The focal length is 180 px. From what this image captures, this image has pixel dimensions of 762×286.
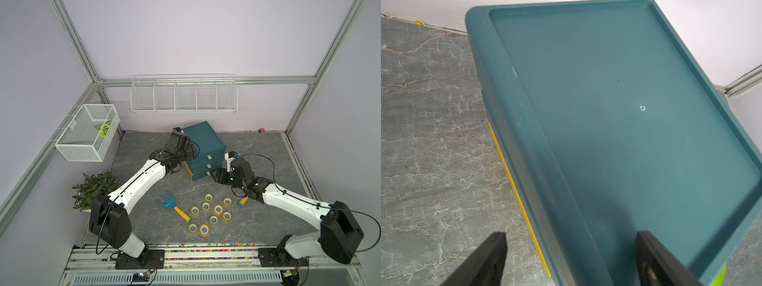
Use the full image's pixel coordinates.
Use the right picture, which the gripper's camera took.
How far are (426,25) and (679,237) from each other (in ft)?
1.640

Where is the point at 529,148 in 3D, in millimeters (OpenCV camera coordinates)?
(-21, 3, 87)

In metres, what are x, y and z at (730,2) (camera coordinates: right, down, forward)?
(0.333, -0.276, 0.374)

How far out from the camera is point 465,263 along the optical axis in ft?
0.236

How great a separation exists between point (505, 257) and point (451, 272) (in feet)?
0.723

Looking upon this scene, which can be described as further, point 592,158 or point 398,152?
point 398,152

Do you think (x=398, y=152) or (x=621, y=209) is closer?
(x=621, y=209)

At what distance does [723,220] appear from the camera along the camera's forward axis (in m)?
0.122

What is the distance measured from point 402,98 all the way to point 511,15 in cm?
29.0

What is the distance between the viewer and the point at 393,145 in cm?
26.1

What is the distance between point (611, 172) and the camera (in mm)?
107

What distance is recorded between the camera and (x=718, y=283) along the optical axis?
351mm

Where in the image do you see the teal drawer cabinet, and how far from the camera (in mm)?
[626,108], 129 mm

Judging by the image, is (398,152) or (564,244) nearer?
(564,244)

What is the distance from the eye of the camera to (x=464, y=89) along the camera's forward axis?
12.69 inches

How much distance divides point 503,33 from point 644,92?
0.109 m

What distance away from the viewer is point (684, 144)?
13.5 centimetres

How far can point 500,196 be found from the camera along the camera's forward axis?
0.286 metres
